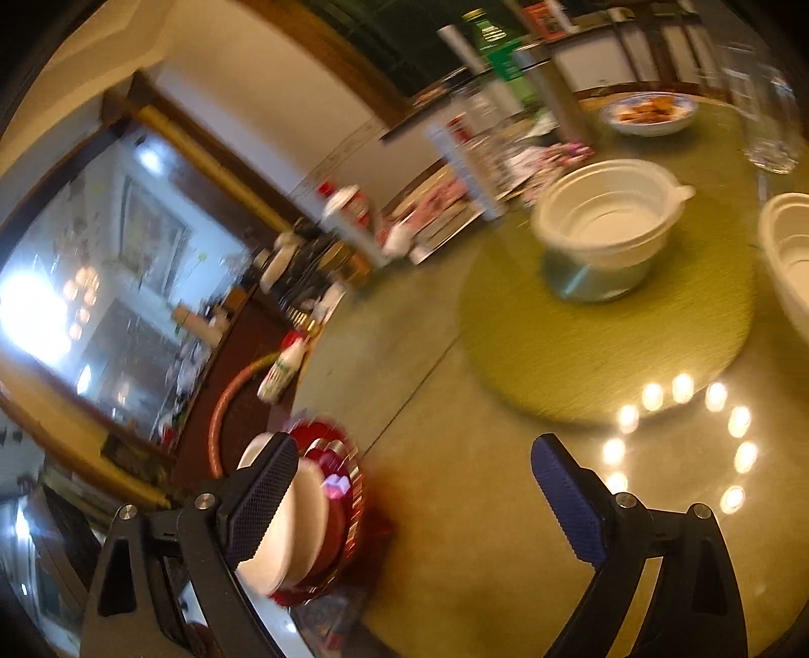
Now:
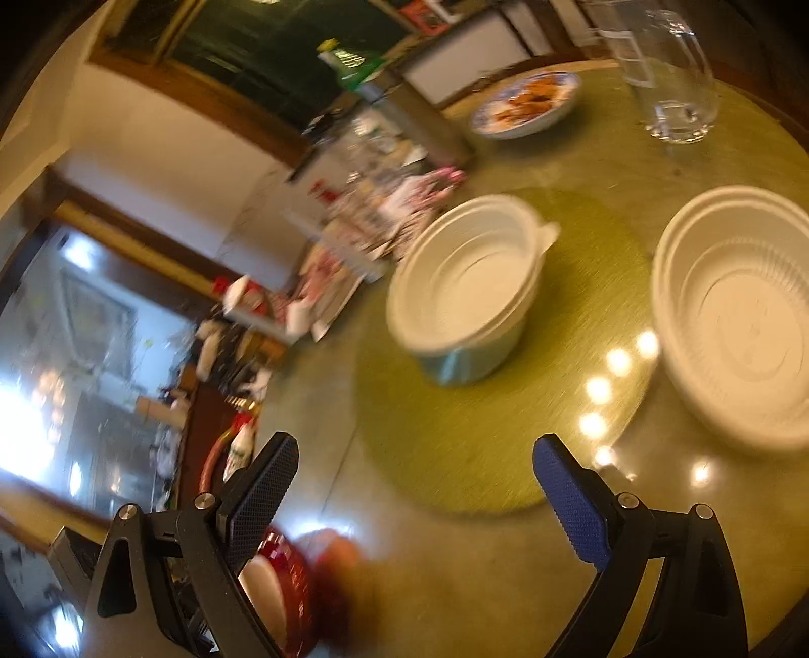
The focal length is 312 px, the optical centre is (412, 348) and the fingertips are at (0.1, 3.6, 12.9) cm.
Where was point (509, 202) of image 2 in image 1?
[650, 167]
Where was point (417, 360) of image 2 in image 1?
[543, 273]
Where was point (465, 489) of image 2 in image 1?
[572, 395]
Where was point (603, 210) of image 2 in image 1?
[711, 203]
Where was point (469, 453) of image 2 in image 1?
[584, 361]
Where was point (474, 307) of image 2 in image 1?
[611, 234]
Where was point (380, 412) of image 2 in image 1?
[492, 321]
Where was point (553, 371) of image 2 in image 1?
[673, 304]
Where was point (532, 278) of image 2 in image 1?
[668, 223]
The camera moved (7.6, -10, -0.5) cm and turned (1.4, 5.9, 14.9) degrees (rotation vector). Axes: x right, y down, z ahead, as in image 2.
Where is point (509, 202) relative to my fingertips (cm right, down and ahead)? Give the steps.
Match in image 1: (650, 167)
Lens distortion: too large to triangulate
Depth by eye ≈ 22.6 cm
Right of the camera ≈ 7.9 cm
Down from the camera ≈ -11.9 cm
From the fingertips = (right, down, depth) - fingertips = (7.9, -11.9, 22.6) - (0.1, 3.6, 12.9) = (7.8, -15.5, 9.7) cm
Would closing now pinch that exact spot? no
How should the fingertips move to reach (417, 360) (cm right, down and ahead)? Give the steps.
Match in image 1: (543, 273)
Lens distortion: small
Without the rotation = (543, 273) rotated by (-1.4, -5.9, -14.9) degrees = (485, 257)
Disparity in y = 257 - 360 = -103 px
Pixels from centre = 257 - 348 = -91 px
Depth = (focal length × move down - pixels from centre × move ahead) / disparity = (312 × (-10) - (-91) × (-0.5)) / (-103) = (-3120 - 45.5) / (-103) = -3165.5 / (-103) = 30.7 cm
Right of the camera = (x - centre x) × depth / focal length = (417 - 412) × 30.7 / 312 = 0.5 cm
Down from the camera = (y - centre y) × depth / focal length = (360 - 348) × 30.7 / 312 = 1.2 cm
From the fingertips = (right, down, depth) - fingertips = (0.5, 1.2, 30.7) - (0.1, 3.6, 12.9) = (0.4, -2.4, 17.8) cm
Would closing now pinch that exact spot? no
